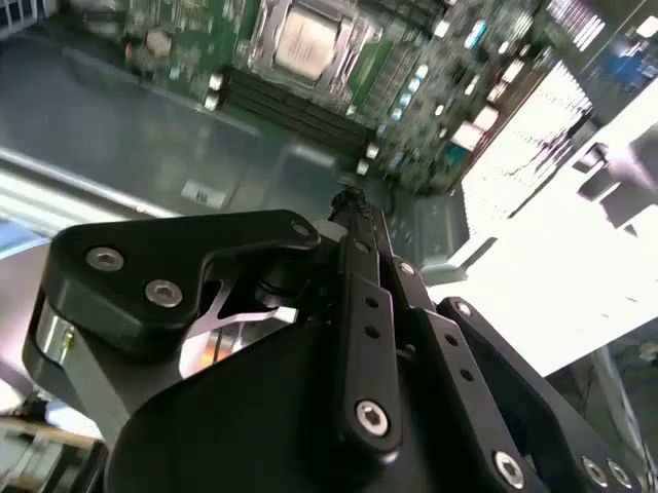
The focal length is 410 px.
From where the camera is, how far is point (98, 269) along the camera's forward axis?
0.236ft

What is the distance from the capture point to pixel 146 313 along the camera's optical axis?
0.069m

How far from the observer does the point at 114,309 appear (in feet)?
0.223

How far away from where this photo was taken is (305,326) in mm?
90

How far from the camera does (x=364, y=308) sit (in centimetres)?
9.1

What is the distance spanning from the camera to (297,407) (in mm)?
70

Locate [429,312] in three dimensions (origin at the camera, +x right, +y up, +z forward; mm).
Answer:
(26, -18, 103)

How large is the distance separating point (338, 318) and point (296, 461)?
0.032m

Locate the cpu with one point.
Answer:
(306,43)

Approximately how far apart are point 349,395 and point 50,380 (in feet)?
0.210

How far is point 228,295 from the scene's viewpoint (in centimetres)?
10.8

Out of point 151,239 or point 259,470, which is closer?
point 259,470

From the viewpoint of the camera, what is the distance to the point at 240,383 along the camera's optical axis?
0.227ft

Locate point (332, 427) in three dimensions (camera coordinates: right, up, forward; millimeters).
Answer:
(1, -28, 61)

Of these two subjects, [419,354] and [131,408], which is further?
[419,354]
